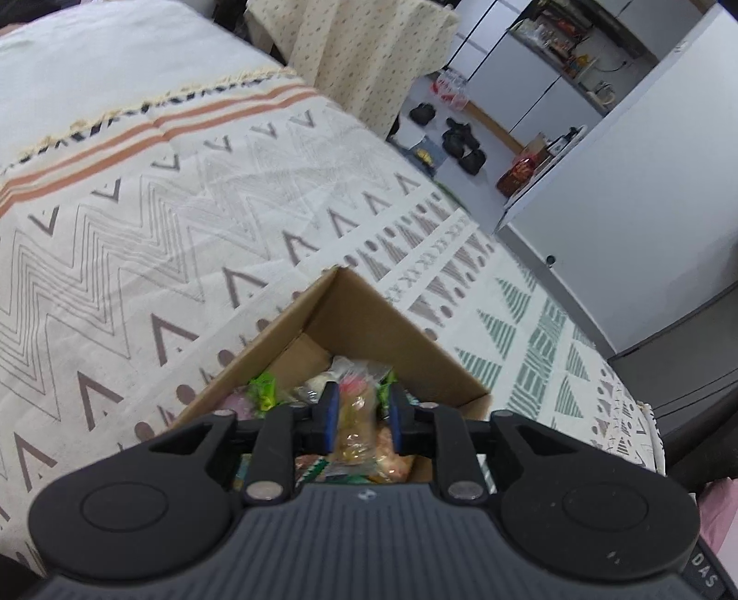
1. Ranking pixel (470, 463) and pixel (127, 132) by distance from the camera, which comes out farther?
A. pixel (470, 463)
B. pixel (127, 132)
B.
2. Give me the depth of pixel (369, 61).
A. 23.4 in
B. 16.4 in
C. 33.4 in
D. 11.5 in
A.
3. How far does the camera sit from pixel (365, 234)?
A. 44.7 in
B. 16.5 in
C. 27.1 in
B.
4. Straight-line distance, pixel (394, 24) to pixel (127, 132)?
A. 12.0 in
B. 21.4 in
B.
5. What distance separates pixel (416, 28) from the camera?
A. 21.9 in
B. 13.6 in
A.
